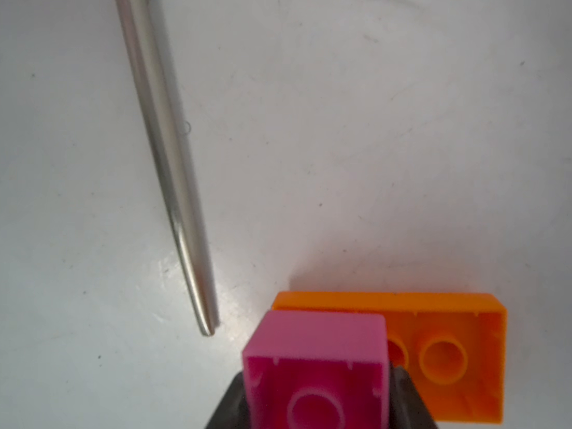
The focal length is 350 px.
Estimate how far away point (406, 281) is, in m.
0.109
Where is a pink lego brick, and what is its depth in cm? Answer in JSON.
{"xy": [316, 364], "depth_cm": 8.1}
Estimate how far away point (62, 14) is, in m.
0.109
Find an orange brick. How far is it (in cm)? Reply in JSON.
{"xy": [444, 329], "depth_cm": 9.9}
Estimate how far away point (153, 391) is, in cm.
12.1
